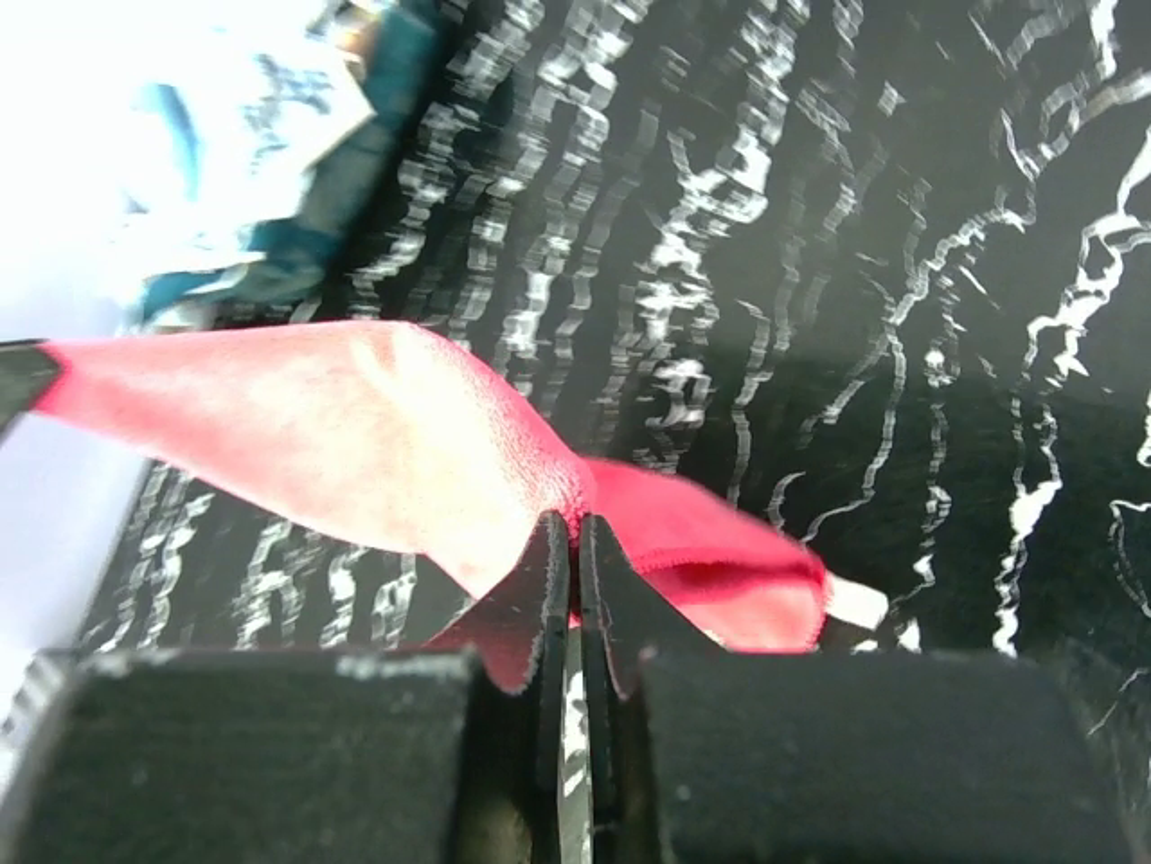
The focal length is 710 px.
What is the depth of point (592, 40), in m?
0.544
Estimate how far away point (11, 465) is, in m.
0.641
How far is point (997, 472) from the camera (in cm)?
32.9
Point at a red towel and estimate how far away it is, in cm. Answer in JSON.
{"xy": [369, 432], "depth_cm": 23.1}
